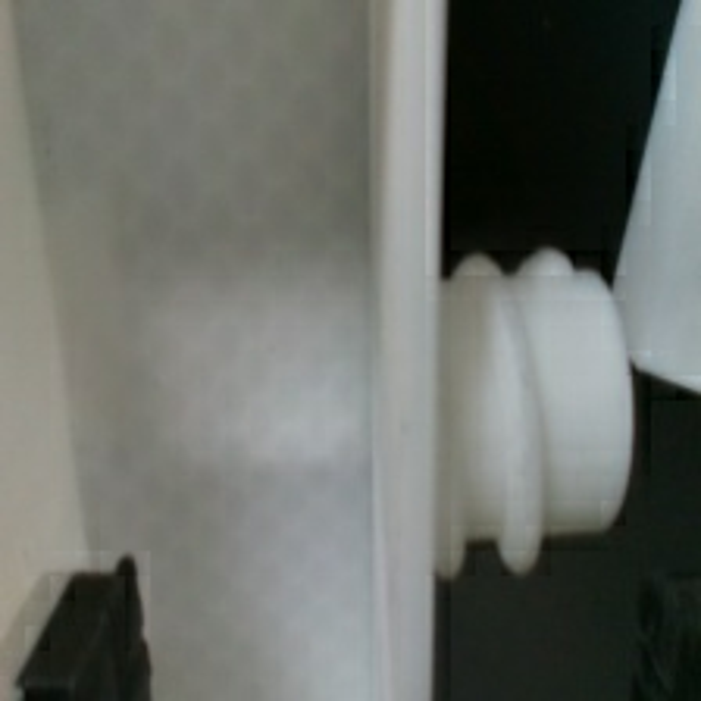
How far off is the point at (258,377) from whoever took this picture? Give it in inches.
About 3.9 in.
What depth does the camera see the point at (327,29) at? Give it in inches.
About 3.4 in.
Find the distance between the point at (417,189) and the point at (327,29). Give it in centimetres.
About 4.6 cm.
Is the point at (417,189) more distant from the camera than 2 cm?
Yes.
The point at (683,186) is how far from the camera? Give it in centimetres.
About 8.4 cm.
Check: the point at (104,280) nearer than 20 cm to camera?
Yes.
